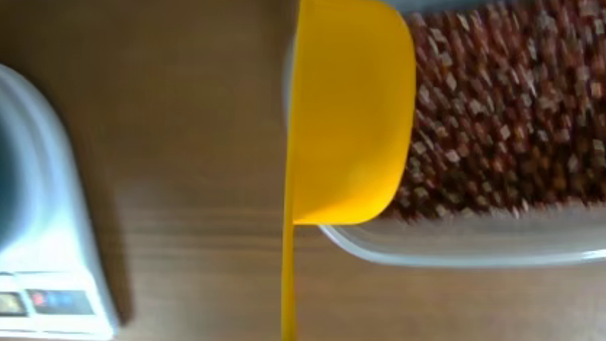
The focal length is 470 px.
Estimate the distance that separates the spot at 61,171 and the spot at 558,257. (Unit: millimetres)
approx 310 millimetres

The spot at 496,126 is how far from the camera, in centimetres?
It's about 21.6 centimetres away.

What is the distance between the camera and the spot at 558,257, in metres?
Somewhere near 0.180 metres.

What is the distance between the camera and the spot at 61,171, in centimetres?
33.1 centimetres.

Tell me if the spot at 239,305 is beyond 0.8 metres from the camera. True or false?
False.

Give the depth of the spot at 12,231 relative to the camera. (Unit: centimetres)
I'd say 31.3 centimetres.

